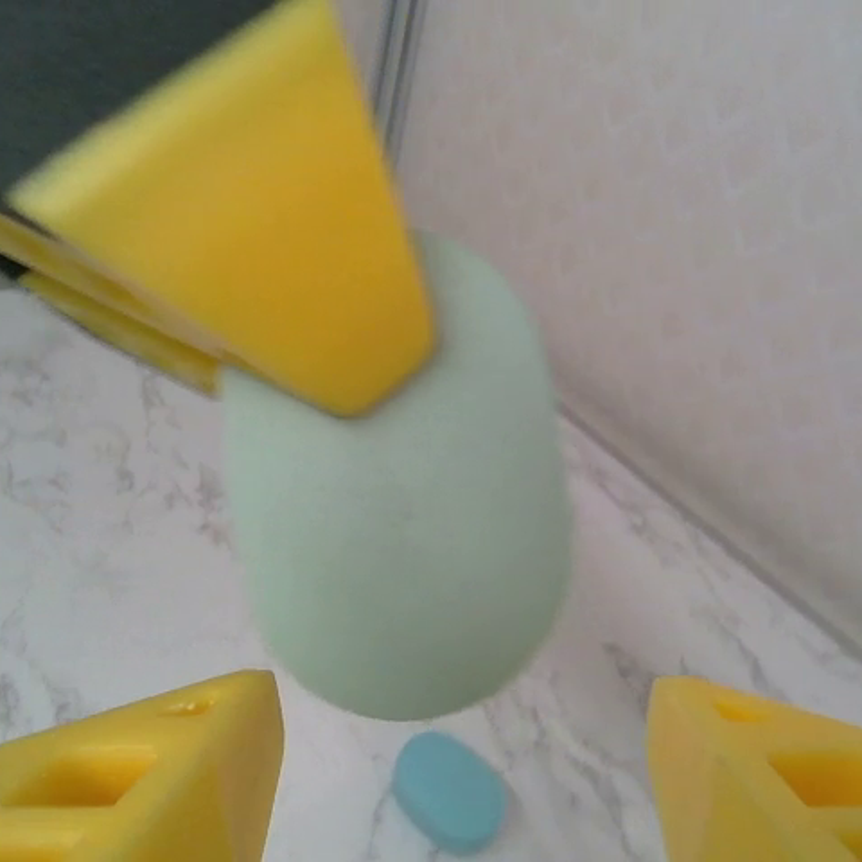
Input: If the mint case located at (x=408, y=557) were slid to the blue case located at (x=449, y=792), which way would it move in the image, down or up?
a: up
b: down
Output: b
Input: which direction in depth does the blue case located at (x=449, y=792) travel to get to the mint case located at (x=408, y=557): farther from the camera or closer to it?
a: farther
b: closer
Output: b
